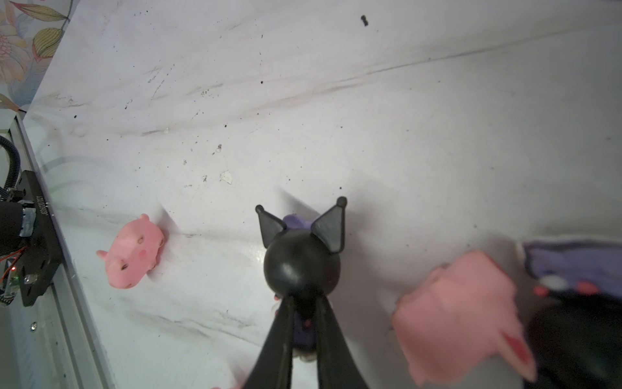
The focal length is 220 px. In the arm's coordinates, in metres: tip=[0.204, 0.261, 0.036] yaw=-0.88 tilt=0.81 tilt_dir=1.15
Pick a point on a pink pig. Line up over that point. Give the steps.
Pink pig: at (130, 257)
Going straight down, the gripper lands at: (300, 308)
Gap right in the picture ≈ -0.137 m
Gap up in the picture ≈ 0.016 m
Picture right, in the arm's axes = (cos(yaw), sin(yaw)) = (cos(-0.88), sin(-0.88)) = (0.637, -0.771)
Picture up, in the arm's axes = (-sin(yaw), cos(yaw)) = (0.771, 0.637)
Move = gap right × picture right + gap up × picture up = -0.137 × (0.637, -0.771) + 0.016 × (0.771, 0.637) = (-0.075, 0.116) m
Target = tip + move = (0.204, 0.261) + (-0.075, 0.116) = (0.129, 0.377) m
Distance to move = √((-0.075)² + 0.116²) = 0.138 m
Lined up to begin with (within 0.02 m)? 0.138 ≥ 0.02, so no
